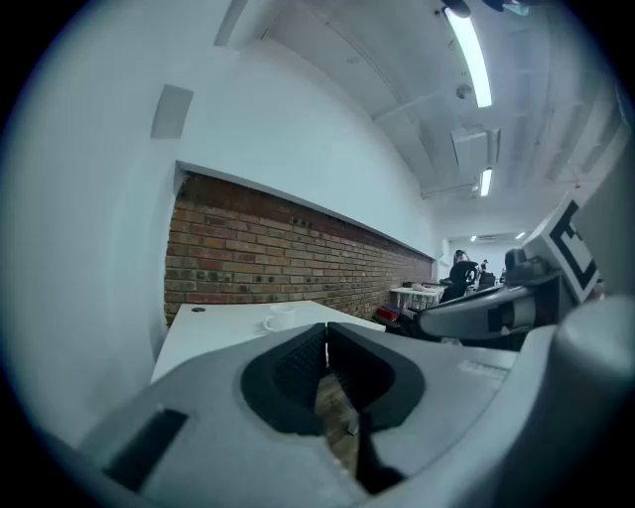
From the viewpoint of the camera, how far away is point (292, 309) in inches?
22.39

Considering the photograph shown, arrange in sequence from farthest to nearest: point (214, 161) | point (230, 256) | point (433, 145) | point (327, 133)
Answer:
point (433, 145), point (327, 133), point (230, 256), point (214, 161)

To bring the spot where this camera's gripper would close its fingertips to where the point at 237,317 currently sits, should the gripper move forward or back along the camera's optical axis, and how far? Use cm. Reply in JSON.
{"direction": "forward", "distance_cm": 48.2}

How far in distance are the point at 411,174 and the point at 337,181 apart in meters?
2.365

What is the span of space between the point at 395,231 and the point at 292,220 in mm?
1356

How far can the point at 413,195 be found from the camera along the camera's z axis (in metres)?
2.391

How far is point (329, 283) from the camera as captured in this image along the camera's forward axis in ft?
3.994

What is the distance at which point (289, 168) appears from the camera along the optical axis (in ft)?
2.729

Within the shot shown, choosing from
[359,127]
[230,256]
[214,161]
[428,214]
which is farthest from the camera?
[428,214]

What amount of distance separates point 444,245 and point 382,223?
13.760 ft

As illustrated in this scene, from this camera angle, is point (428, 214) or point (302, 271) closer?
point (302, 271)

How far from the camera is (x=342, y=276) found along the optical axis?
4.315ft

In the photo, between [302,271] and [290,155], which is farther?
[302,271]

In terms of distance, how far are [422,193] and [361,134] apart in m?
2.413

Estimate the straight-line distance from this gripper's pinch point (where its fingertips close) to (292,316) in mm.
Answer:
481

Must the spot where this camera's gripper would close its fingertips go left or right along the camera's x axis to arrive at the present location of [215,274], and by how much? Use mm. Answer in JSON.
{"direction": "left", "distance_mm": 562}

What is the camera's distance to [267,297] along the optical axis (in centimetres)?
88.4

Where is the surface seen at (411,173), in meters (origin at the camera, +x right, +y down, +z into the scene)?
(1.798, -1.599, 2.471)

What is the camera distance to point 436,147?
187.3 centimetres

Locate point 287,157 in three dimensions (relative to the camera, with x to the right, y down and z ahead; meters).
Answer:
(-0.201, -0.600, 0.821)

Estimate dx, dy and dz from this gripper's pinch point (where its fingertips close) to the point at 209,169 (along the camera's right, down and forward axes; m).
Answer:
(-0.530, -0.459, 0.452)

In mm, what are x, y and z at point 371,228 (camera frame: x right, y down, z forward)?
(510, -252, 1421)

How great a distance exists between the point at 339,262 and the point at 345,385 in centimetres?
122.6

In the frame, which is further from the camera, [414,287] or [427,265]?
[427,265]

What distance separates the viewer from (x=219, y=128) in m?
0.552

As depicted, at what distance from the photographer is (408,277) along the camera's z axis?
2.408 meters

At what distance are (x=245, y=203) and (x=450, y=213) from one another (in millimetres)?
5092
